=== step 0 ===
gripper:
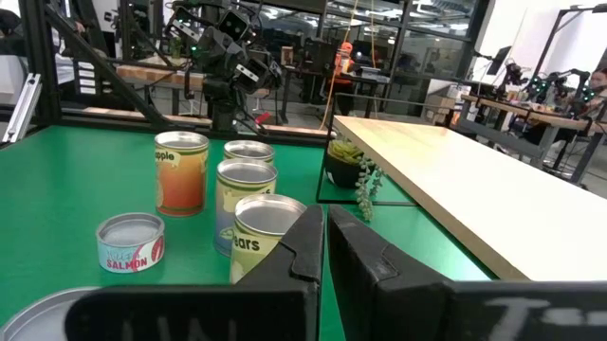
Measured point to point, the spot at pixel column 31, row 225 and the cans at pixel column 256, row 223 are 29 cm apart.
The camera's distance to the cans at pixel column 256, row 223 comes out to 27 cm.
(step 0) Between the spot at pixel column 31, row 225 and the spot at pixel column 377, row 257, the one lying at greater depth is the spot at pixel column 31, row 225.
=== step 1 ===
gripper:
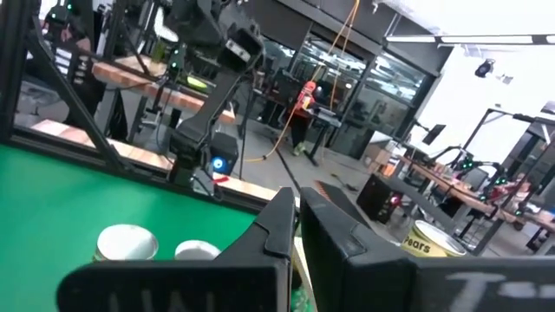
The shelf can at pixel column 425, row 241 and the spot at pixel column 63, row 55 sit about 196 cm from each other.
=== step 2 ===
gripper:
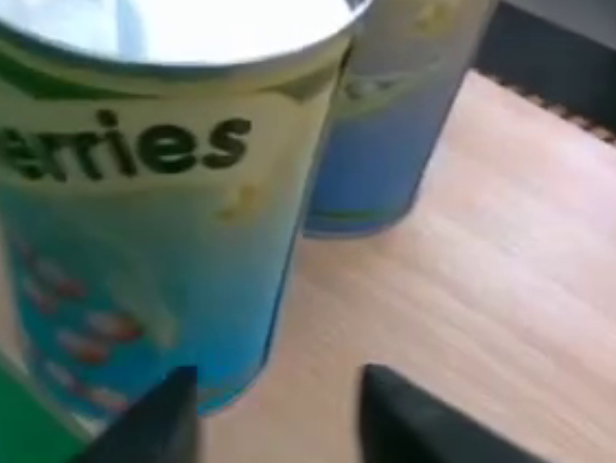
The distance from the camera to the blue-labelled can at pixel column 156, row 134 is 10 cm.
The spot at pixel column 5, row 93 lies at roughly 10 cm from the camera.
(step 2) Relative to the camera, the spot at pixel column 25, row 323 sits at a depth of 16 cm.
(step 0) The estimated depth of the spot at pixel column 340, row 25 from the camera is 454 cm.
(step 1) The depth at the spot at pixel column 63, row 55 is 157 cm.
